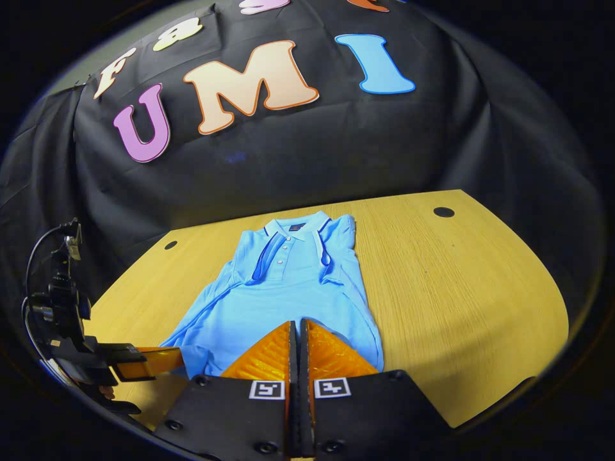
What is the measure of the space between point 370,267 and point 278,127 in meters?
0.454

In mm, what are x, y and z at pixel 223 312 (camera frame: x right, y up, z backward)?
(-136, -151, -289)

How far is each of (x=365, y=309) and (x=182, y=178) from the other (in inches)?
25.33

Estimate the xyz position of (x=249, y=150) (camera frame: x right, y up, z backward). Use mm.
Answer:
(-160, 258, -519)

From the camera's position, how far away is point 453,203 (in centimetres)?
45.6

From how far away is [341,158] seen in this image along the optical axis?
0.528 metres

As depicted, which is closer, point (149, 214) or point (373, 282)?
point (373, 282)

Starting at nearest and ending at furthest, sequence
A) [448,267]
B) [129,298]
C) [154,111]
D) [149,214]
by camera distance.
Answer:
[448,267] < [129,298] < [154,111] < [149,214]

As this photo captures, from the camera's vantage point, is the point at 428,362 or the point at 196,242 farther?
the point at 196,242

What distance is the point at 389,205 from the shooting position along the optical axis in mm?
521

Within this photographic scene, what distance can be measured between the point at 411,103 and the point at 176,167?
2.429 ft

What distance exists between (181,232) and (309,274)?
562mm

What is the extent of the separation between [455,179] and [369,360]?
0.676 metres

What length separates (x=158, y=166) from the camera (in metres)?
0.503

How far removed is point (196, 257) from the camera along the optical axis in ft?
1.552

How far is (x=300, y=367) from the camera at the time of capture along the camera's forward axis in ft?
0.271

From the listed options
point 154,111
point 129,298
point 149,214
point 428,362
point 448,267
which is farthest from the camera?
point 149,214

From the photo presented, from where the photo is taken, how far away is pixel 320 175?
560 mm

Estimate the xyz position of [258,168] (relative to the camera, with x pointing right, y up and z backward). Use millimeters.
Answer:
(-139, 205, -551)

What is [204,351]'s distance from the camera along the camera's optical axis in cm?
20.4

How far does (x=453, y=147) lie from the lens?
0.483 meters

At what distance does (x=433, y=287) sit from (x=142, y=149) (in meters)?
0.849
